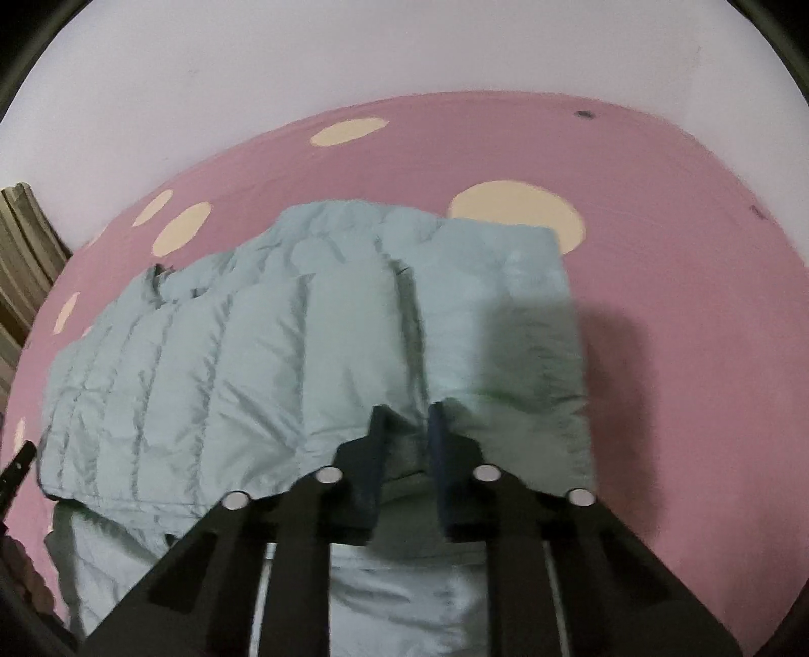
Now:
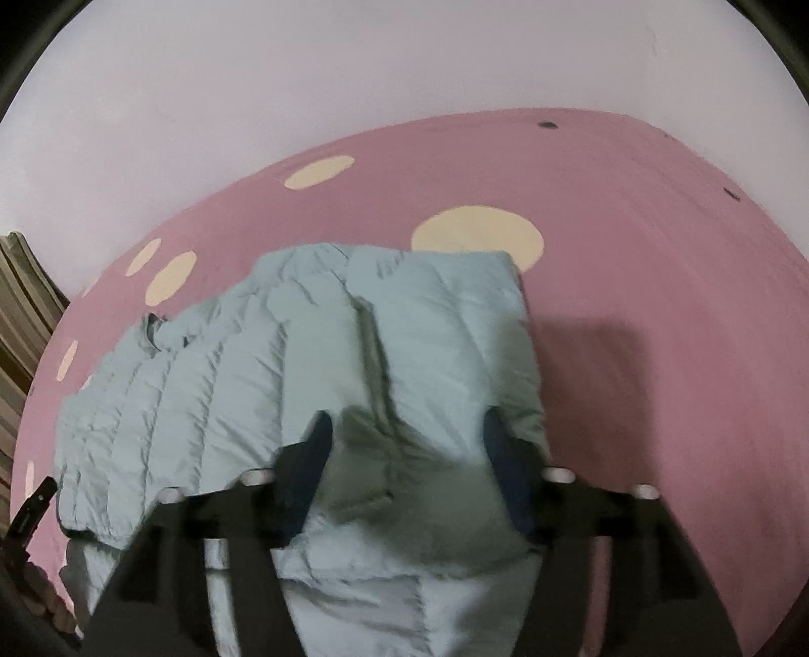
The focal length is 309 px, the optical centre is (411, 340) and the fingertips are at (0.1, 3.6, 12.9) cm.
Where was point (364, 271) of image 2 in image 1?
[401, 232]
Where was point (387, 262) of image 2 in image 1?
[426, 224]
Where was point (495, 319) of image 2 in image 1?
[541, 297]
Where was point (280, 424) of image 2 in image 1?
[301, 394]
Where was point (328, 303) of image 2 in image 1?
[361, 262]
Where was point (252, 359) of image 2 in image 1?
[270, 318]
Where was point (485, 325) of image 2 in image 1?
[531, 302]
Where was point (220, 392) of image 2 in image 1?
[229, 352]
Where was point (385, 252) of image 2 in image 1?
[423, 215]
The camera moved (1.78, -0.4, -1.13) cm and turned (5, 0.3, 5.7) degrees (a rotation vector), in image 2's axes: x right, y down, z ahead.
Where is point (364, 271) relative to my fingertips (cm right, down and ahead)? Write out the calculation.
Match in image 1: (401, 232)
Lens distortion: small
Without the rotation = (401, 232) rotated by (-5, -0.3, -5.7) degrees = (391, 263)
Shift in x = 391 - 364 = 27 px
Pixels from centre = 391 - 411 = -20 px
Depth = (focal length × move right - pixels from centre × move ahead) / shift = (309 × 1.78 - (-20) × (-1.13)) / 27 = (550.02 - 22.6) / 27 = 527.42 / 27 = 19.5 cm
Right of the camera = (x - centre x) × depth / focal length = (364 - 411) × 19.5 / 309 = -3.0 cm
Down from the camera = (y - centre y) × depth / focal length = (271 - 340) × 19.5 / 309 = -4.4 cm
Offset = (right, down, depth) - fingertips = (-3.0, -4.4, 19.5) - (0.1, 3.6, 12.9) = (-3.1, -8.0, 6.6) cm
Between the fingers? no
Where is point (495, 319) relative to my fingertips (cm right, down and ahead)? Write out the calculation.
Match in image 1: (541, 297)
Lens distortion: too large to triangulate
Depth ≈ 14.7 cm
Right of the camera ≈ 4.2 cm
Down from the camera ≈ -1.0 cm
Offset = (right, down, depth) - fingertips = (4.2, -1.0, 14.7) - (0.1, 3.6, 12.9) = (4.1, -4.6, 1.8) cm
Between the fingers? no
